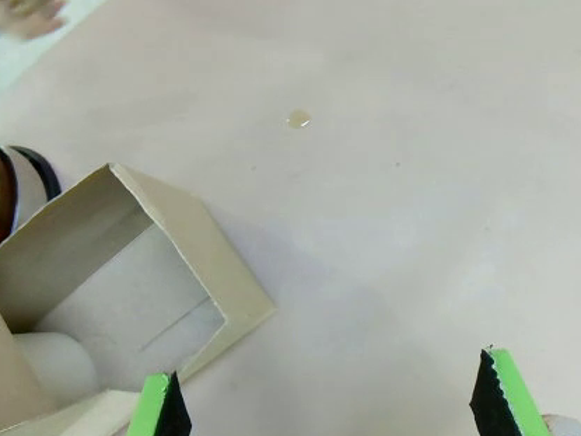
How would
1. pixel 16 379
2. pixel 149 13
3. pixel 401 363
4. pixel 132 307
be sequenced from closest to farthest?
pixel 16 379
pixel 401 363
pixel 132 307
pixel 149 13

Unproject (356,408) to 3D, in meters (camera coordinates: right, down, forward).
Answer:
(0.035, 0.102, 0.257)

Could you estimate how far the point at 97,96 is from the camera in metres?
0.322

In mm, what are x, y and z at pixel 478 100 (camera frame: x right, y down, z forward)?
(107, -68, 272)

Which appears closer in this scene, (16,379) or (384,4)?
(16,379)

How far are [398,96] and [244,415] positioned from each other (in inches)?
7.91

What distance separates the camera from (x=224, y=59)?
308 millimetres

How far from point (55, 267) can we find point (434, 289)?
0.207 metres

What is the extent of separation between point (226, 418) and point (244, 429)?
1.2cm

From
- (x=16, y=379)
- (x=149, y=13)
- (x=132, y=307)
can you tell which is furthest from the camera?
(x=149, y=13)

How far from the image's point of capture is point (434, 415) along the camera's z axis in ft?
0.814

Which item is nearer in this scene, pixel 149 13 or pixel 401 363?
pixel 401 363

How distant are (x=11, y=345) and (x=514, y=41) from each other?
316mm

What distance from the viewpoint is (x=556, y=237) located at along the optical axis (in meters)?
0.251

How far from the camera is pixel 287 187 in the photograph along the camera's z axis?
285mm

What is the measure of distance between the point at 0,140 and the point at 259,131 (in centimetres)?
20.2

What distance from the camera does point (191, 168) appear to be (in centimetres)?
29.9

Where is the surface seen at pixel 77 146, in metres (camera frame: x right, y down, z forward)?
(-0.142, -0.049, 0.318)

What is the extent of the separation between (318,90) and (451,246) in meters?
0.117

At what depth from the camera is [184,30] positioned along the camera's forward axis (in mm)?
318

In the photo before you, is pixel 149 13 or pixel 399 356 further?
pixel 149 13

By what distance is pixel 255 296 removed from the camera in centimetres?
25.3

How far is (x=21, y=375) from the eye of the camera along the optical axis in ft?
0.632
